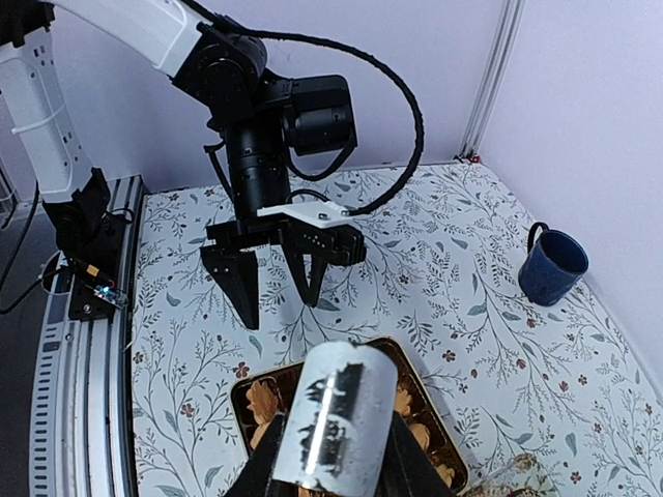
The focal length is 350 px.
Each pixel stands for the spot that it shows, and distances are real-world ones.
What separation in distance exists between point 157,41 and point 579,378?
614 millimetres

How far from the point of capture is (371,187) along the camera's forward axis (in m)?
0.629

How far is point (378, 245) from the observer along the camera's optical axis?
529mm

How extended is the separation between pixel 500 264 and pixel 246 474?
54.4cm

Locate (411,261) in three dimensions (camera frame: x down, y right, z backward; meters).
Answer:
(0.022, 0.117, -0.512)

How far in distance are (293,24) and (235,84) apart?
33.2 cm

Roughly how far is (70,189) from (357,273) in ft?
1.261

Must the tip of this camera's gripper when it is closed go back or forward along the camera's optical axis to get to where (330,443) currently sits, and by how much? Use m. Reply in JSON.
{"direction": "back", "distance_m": 0.029}

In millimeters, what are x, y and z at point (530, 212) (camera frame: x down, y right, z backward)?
(-68, 402, -638)

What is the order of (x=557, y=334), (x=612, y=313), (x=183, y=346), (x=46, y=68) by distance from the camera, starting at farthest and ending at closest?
(x=612, y=313) > (x=557, y=334) > (x=183, y=346) > (x=46, y=68)

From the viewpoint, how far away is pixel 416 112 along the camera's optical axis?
262 millimetres

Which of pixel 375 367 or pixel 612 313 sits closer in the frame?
pixel 375 367

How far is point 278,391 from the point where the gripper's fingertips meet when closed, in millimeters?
250

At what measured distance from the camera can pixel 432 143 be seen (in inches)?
30.14

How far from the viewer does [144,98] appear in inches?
20.06

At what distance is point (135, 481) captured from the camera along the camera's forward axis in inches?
10.52

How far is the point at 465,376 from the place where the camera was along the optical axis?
388 millimetres

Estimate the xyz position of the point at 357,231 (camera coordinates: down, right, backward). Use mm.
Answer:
(-11, 19, -259)

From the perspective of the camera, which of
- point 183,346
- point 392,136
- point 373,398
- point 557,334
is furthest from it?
point 392,136

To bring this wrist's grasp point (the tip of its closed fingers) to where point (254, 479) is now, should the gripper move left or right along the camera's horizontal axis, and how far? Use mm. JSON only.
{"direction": "left", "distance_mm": 18}

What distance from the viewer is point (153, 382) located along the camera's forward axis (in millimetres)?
346

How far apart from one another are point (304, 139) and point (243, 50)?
94 millimetres

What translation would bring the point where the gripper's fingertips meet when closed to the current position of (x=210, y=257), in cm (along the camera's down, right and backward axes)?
(-4.2, -11.0, -20.8)

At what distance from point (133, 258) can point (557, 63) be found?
0.791m

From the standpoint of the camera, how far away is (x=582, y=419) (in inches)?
13.48

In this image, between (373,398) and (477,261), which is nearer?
(373,398)

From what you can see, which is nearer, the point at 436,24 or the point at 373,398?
the point at 373,398
